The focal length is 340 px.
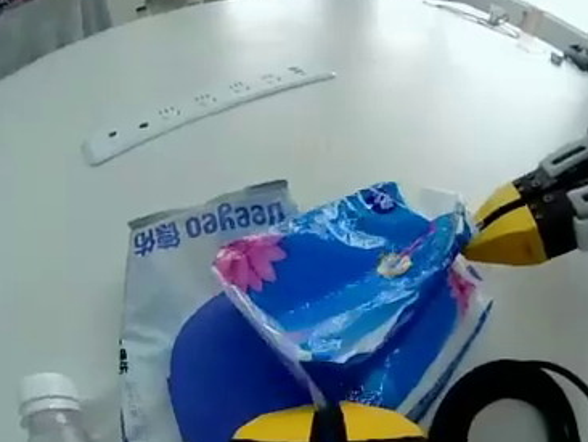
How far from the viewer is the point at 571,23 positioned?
1.287m

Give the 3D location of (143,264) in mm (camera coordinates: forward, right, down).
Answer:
(169, -81, 21)

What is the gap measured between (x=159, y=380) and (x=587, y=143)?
26.4 centimetres

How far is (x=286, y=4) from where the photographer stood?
0.737m

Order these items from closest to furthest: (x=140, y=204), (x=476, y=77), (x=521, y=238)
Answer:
(x=521, y=238) → (x=140, y=204) → (x=476, y=77)

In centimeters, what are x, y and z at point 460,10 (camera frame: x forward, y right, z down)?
(114.6, 69.0, -95.5)

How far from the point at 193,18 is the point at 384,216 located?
68.3 cm

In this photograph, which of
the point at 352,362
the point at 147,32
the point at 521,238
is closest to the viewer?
the point at 352,362

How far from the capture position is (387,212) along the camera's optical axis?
7.11 inches

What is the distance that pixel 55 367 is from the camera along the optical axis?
0.142 metres

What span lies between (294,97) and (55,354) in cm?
31.5

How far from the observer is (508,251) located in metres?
0.147

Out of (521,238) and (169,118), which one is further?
(169,118)

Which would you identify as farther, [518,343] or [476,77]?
[476,77]

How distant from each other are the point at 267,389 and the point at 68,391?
91 millimetres

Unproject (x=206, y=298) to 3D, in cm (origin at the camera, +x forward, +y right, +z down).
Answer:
(16.4, -4.5, 3.8)

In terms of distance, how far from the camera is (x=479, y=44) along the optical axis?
685 millimetres

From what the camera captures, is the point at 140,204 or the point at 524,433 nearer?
the point at 524,433

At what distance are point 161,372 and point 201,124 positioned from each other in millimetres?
230

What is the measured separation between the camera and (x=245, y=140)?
0.929ft

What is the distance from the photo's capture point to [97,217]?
0.218 m

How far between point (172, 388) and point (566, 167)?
233mm

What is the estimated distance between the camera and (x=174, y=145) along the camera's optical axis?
0.911ft
